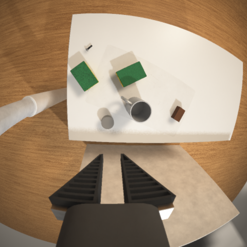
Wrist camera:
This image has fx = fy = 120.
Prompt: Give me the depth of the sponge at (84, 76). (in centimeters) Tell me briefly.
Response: The range from the camera to the sponge at (84, 76) is 38.4 centimeters.

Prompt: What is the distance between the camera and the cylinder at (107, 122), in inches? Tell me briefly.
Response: The cylinder at (107, 122) has a depth from the camera of 18.0 inches.

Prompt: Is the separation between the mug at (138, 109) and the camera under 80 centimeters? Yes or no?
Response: yes

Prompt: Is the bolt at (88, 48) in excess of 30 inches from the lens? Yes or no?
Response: no

